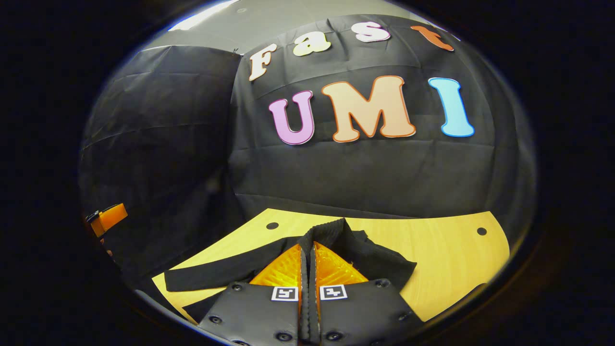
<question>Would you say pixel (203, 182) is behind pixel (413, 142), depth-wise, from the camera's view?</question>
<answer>Yes</answer>
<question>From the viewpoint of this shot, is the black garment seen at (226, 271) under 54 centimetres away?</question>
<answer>Yes</answer>
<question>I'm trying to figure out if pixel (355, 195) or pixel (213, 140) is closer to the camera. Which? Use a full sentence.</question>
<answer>Checking pixel (355, 195) against pixel (213, 140), the one with less depth is pixel (355, 195).</answer>
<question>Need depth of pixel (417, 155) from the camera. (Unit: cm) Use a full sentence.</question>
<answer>From where the picture was taken, pixel (417, 155) is about 51.3 centimetres away.</answer>
